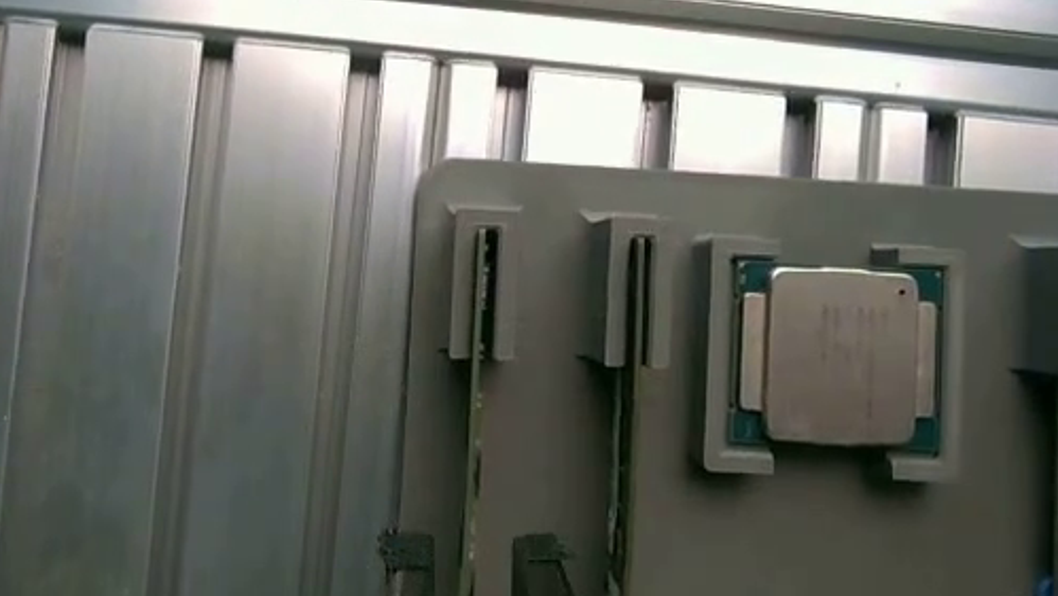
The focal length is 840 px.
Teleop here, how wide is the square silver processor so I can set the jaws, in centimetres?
3.7
